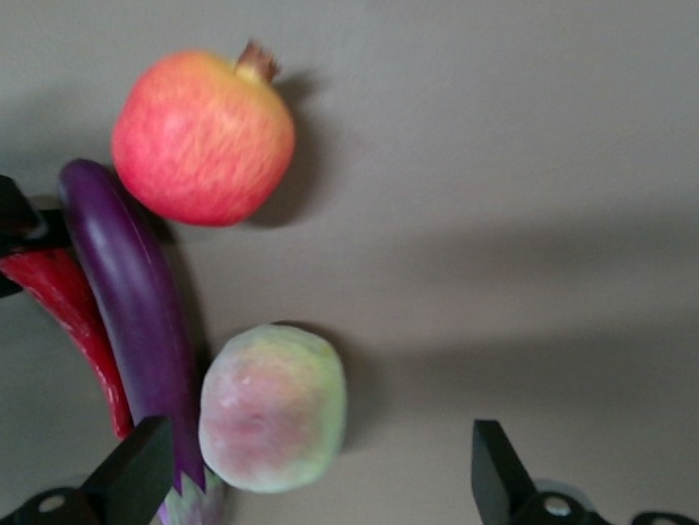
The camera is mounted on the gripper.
> If my eyes are on the red chili pepper @ <49, 275> and I'm where the camera is, should I glance left or right to spot the pomegranate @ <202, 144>?
right
> If someone wants the gripper to touch the eggplant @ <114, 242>, which way, right or left, should they move it in the camera's view?
left
> Was the camera aimed too far right to have the pomegranate centred?
yes
> If a printer prints this photo starting from its top edge, which of the eggplant or the pomegranate gets printed first?
the pomegranate
